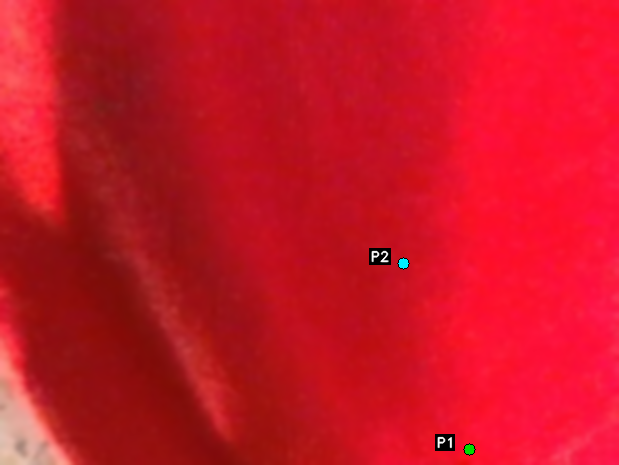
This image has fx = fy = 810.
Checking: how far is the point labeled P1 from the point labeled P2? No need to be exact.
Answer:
3 cm
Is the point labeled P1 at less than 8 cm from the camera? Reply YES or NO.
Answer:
NO
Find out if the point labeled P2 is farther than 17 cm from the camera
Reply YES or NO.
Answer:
NO
